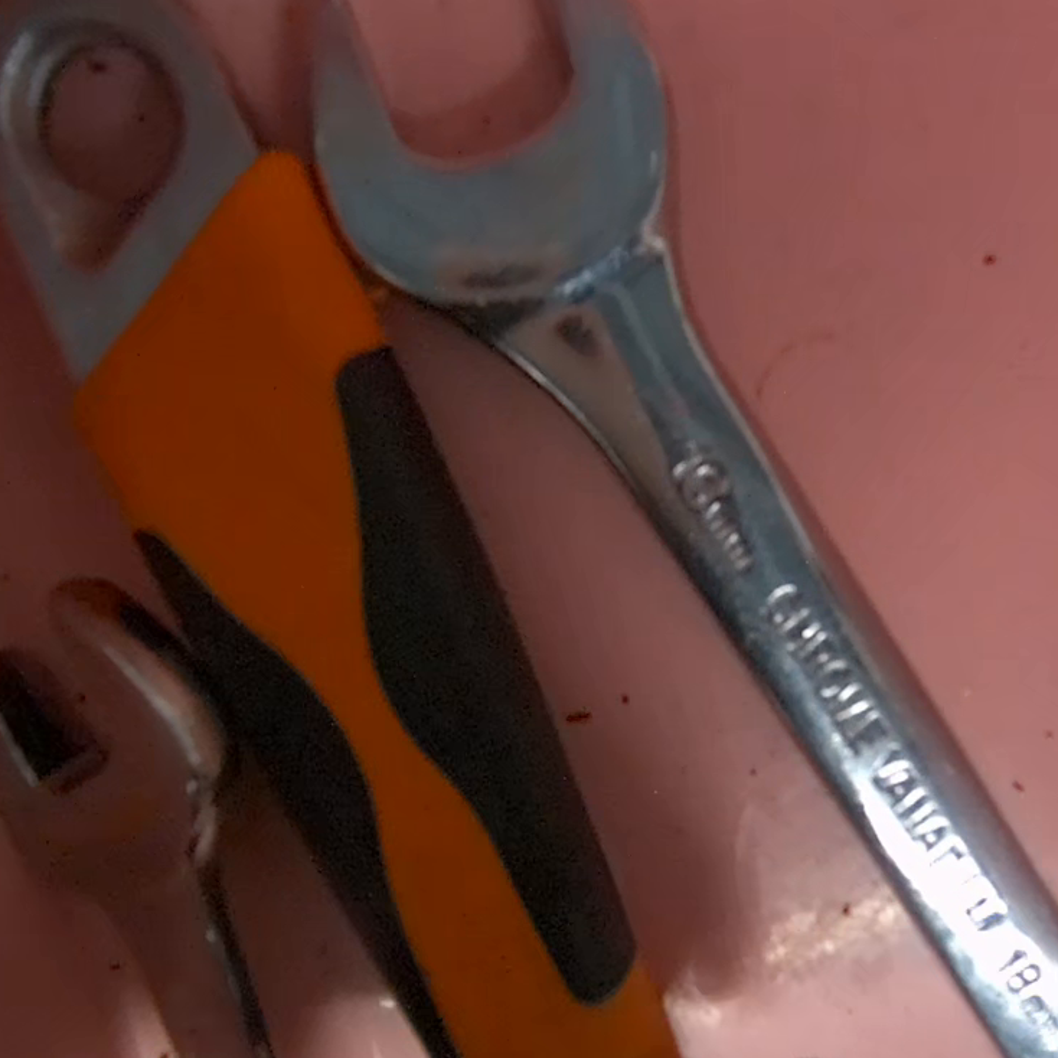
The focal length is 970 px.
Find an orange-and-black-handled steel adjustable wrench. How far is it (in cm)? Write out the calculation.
Pixel: (252, 425)
Endpoints: (262, 770), (523, 654)
Span in pixels = sqrt((523 - 262)^2 + (770 - 654)^2) = 286 px
Physical span: about 2.7 cm
Depth = focal length * physical span / span in pixels = 970 * 2.7 / 286 = 9.2 cm
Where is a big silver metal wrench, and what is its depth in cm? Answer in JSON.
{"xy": [522, 239], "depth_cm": 9.1}
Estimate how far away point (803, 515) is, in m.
0.100
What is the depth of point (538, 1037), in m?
0.096
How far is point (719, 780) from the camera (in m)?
0.109
